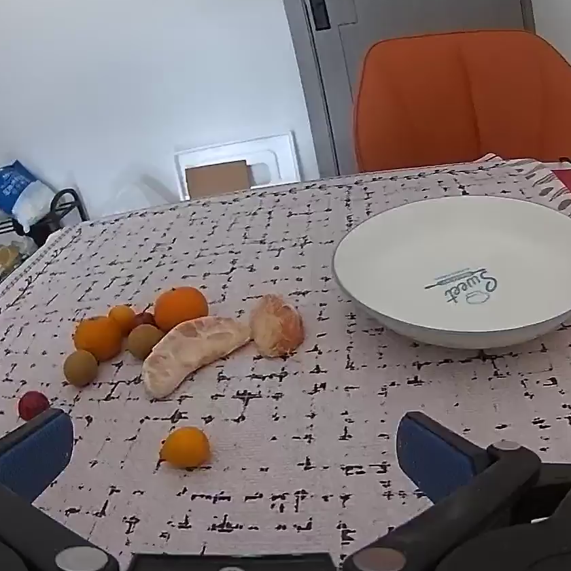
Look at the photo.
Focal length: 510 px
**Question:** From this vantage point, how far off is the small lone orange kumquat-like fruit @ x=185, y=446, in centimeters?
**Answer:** 27.5

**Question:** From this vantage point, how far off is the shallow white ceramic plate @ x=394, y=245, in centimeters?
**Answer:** 41.2

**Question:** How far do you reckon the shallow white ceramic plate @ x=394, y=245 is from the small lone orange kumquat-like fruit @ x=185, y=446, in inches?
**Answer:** 9.7

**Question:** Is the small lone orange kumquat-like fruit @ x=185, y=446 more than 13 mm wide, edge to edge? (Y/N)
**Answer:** Y

